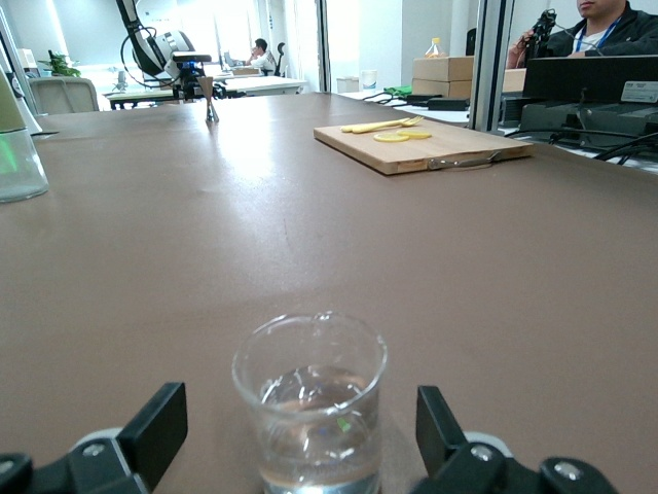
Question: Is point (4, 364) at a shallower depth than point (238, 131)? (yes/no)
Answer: Yes

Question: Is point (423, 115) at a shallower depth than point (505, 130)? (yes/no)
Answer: No

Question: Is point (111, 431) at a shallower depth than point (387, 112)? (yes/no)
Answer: Yes

